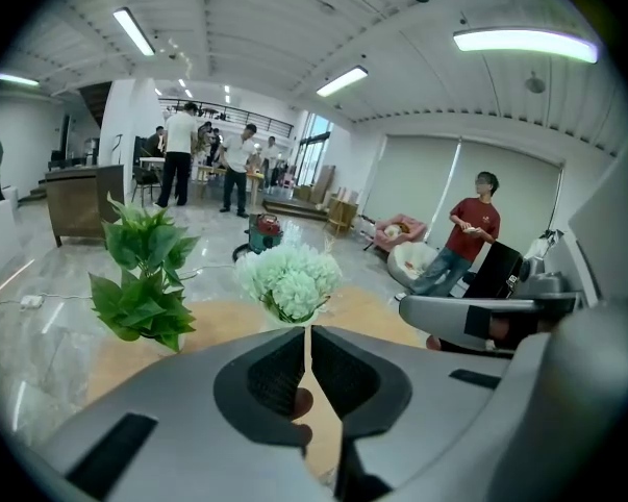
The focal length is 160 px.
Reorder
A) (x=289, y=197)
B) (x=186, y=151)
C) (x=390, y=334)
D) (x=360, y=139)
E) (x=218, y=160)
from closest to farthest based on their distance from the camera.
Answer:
(x=390, y=334)
(x=186, y=151)
(x=218, y=160)
(x=360, y=139)
(x=289, y=197)

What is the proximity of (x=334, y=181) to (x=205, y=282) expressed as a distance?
13.446 ft

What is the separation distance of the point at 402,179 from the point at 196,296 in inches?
144.76

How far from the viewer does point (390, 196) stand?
306.7 centimetres

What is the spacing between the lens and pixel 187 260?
115.2cm

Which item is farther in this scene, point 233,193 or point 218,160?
point 233,193

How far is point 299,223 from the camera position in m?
3.138

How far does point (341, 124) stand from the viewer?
11.099 feet

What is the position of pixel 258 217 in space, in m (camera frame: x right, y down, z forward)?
(-0.537, -0.330, 1.459)

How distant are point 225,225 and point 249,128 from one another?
60.92 inches

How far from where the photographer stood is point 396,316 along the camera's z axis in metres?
0.623

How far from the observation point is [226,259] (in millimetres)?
1361

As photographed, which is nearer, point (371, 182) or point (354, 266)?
point (354, 266)

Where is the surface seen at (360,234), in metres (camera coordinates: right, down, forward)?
(0.998, -0.342, 3.273)

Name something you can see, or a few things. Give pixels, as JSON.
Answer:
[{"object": "flowers", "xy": [287, 280]}]

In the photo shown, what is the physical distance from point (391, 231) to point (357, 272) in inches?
40.25

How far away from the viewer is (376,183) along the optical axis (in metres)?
3.316

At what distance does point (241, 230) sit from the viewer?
2016 mm
